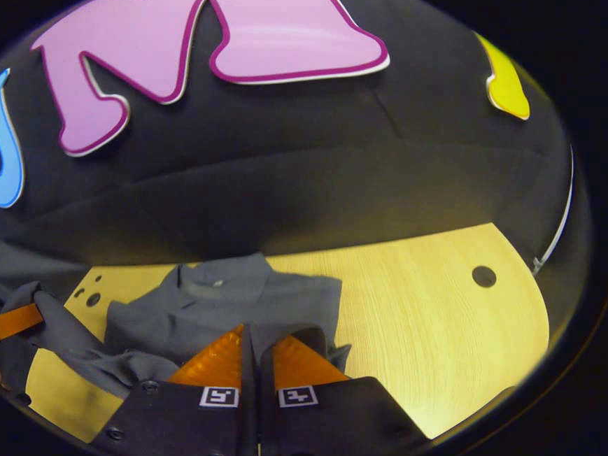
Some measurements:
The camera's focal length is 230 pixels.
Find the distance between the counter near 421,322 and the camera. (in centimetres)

I'd say 27.4 centimetres.

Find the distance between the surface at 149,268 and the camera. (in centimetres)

I'd say 42.5 centimetres.

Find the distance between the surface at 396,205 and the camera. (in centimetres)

I'd say 32.4 centimetres.

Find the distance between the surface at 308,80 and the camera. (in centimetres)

I'd say 16.2 centimetres.

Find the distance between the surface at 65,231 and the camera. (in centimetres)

I'd say 26.9 centimetres.

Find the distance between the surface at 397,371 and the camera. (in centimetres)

I'd say 21.8 centimetres.

